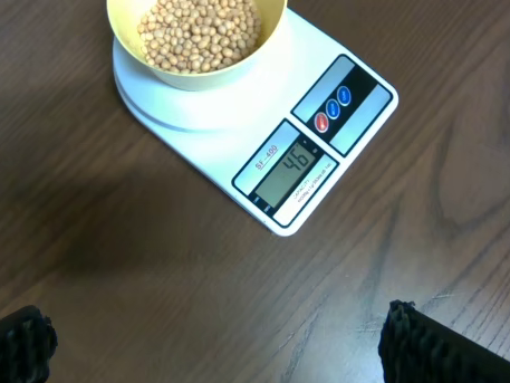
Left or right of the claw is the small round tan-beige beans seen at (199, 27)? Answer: My answer: left.
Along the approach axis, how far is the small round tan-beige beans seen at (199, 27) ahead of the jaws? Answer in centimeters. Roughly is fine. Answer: 23 cm in the pointing direction.
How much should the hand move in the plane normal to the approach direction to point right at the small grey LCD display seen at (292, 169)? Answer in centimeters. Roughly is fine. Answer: The gripper should go 6 cm right and 3 cm down.
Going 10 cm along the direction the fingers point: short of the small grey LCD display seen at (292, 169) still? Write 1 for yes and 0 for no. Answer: 1
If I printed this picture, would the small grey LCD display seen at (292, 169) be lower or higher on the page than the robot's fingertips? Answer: In the picture, the small grey LCD display seen at (292, 169) appears higher than the robot's fingertips.
